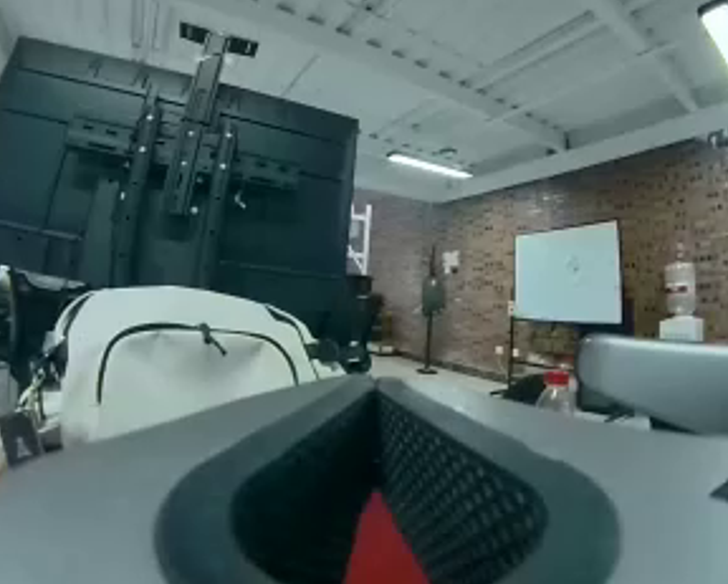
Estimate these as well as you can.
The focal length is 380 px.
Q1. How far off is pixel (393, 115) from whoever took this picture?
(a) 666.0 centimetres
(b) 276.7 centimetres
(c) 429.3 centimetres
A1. (c) 429.3 centimetres

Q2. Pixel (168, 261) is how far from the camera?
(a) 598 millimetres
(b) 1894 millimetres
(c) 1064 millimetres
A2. (c) 1064 millimetres

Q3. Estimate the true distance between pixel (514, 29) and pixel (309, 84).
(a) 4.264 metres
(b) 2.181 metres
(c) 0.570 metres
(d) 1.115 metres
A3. (b) 2.181 metres

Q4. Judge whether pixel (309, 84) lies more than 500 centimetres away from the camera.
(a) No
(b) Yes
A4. (a) No

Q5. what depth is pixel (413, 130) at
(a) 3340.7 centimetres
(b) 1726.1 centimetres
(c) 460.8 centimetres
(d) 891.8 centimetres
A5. (c) 460.8 centimetres

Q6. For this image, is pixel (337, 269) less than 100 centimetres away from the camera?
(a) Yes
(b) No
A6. (b) No

